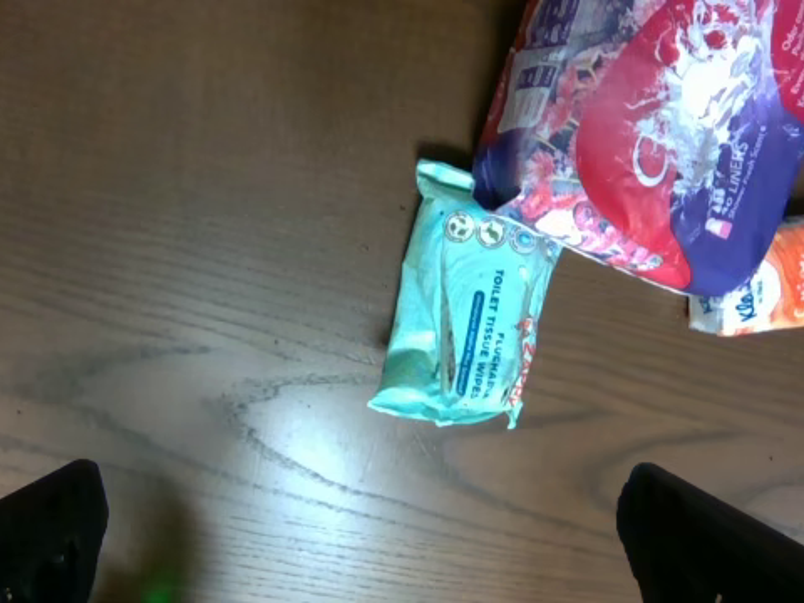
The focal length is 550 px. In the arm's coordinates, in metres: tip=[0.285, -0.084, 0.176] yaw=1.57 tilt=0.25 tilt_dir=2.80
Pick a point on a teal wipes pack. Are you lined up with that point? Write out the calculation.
Teal wipes pack: pixel (479, 262)
Spot straight below the gripper: (327, 287)
Offset right in the picture ≈ 0.068 m
Offset up in the picture ≈ 0.017 m
Picture right, in the arm's axes = (cos(yaw), sin(yaw)) = (cos(1.57), sin(1.57)) = (0.001, 1.000)
Picture up, in the arm's axes = (-sin(yaw), cos(yaw)) = (-1.000, 0.001)
Move = offset right × picture right + offset up × picture up = 0.068 × (0.001, 1.000) + 0.017 × (-1.000, 0.001) = (-0.017, 0.068) m
Target = tip + move = (0.285, -0.084) + (-0.017, 0.068) = (0.268, -0.016) m
Distance to move = √((-0.017)² + 0.068²) = 0.070 m
Lined up (within 0.02 m)? 0.070 ≥ 0.02, so no
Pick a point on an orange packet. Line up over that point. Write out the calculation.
Orange packet: pixel (799, 292)
Spot straight below the gripper: (327, 287)
Offset right in the picture ≈ 0.227 m
Offset up in the picture ≈ 0.003 m
Picture right, in the arm's axes = (cos(yaw), sin(yaw)) = (cos(1.57), sin(1.57)) = (0.001, 1.000)
Picture up, in the arm's axes = (-sin(yaw), cos(yaw)) = (-1.000, 0.001)
Move = offset right × picture right + offset up × picture up = 0.227 × (0.001, 1.000) + 0.003 × (-1.000, 0.001) = (-0.003, 0.227) m
Target = tip + move = (0.285, -0.084) + (-0.003, 0.227) = (0.282, 0.143) m
Distance to move = √((-0.003)² + 0.227²) = 0.227 m
Already lined up (within 0.02 m)? 0.227 ≥ 0.02, so no
